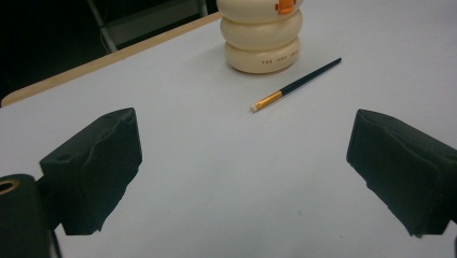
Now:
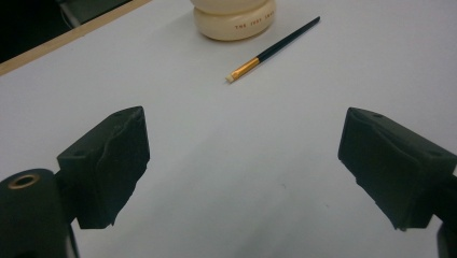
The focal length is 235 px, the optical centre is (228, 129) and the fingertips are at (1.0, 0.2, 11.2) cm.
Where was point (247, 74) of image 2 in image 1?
[270, 106]
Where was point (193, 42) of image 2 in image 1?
[221, 73]
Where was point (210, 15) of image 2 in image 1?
[239, 50]
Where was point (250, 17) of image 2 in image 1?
[276, 55]
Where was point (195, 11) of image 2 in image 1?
[226, 45]
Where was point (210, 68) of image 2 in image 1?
[236, 97]
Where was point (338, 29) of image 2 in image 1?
[359, 70]
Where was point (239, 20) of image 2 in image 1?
[266, 57]
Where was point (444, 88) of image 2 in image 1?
out of view
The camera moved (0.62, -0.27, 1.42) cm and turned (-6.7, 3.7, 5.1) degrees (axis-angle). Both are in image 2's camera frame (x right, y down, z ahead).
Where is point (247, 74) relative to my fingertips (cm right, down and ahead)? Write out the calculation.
Match in image 1: (270, 106)
Lens distortion: small
With the camera's turn undone = (270, 106) rotated by (6.7, -3.7, -5.1) degrees = (252, 75)
Shift in x = 252 - 247 = 5 px, too small to triangulate
Depth by eye: about 24.1 cm
Right of the camera = (x - centre x) * depth / focal length = (247 - 228) * 24.1 / 235 = 1.9 cm
Down from the camera = (y - centre y) * depth / focal length = (74 - 129) * 24.1 / 235 = -5.6 cm
From the fingertips = (right, down, depth) - fingertips = (1.9, -5.6, 24.1) - (1.0, 0.2, 11.2) = (0.9, -5.8, 12.9) cm
If I closed now, would that point be between the fingertips? no
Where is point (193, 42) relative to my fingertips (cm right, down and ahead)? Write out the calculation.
Match in image 1: (221, 73)
Lens distortion: small
With the camera's turn undone = (221, 73) rotated by (6.7, -3.7, -5.1) degrees = (199, 44)
Shift in x = 199 - 193 = 6 px, too small to triangulate
Depth by eye: about 29.8 cm
Right of the camera = (x - centre x) * depth / focal length = (193 - 228) * 29.8 / 235 = -4.4 cm
Down from the camera = (y - centre y) * depth / focal length = (42 - 129) * 29.8 / 235 = -11.0 cm
From the fingertips = (right, down, depth) - fingertips = (-4.4, -11.0, 29.8) - (1.0, 0.2, 11.2) = (-5.4, -11.2, 18.6) cm
If I closed now, would that point be between the fingertips? no
